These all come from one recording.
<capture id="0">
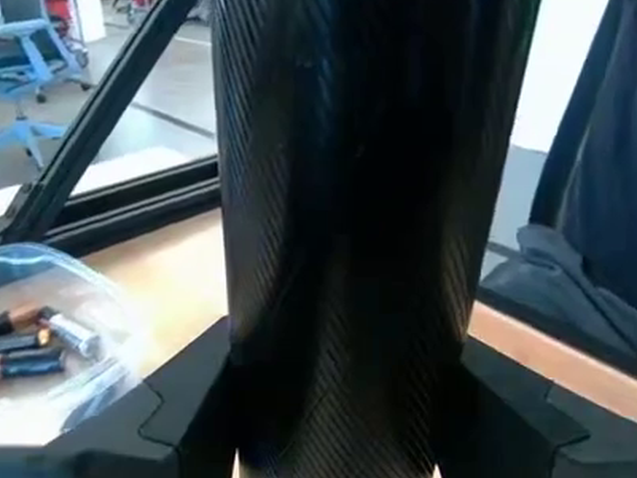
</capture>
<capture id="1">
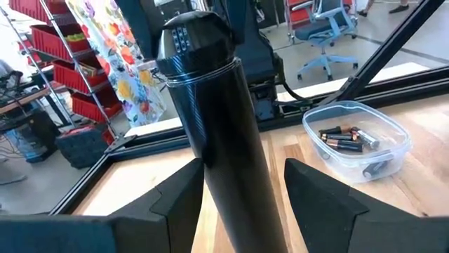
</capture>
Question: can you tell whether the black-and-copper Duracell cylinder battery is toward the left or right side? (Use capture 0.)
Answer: Left

